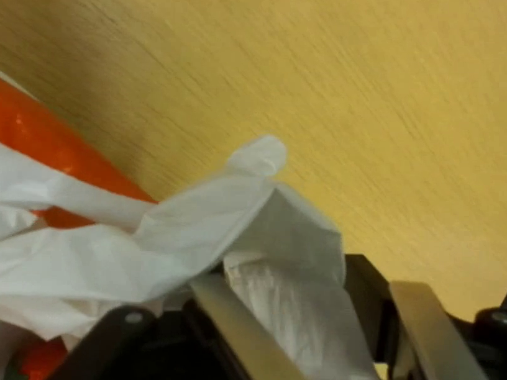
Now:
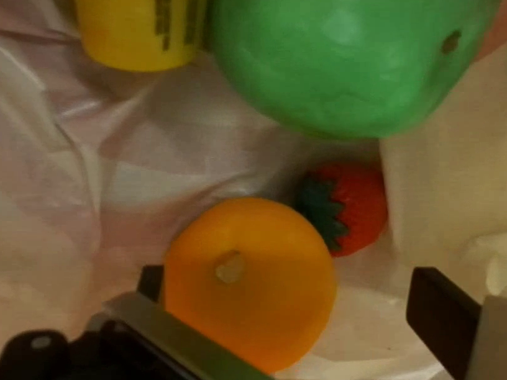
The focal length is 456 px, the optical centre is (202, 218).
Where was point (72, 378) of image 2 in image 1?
on the gripper
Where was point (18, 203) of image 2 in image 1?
out of view
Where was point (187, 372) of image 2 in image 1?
on the gripper
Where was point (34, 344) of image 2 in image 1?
on the gripper
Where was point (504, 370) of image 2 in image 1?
on the gripper
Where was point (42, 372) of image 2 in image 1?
on the gripper
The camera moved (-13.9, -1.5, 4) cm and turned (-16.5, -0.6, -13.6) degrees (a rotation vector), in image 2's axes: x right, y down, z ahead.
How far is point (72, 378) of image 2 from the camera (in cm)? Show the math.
Match in image 1: it moves with the camera, so can't triangulate
Depth ≈ 10.5 cm
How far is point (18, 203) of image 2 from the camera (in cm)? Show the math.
Match in image 1: out of view, so can't triangulate
Depth ≈ 17.7 cm
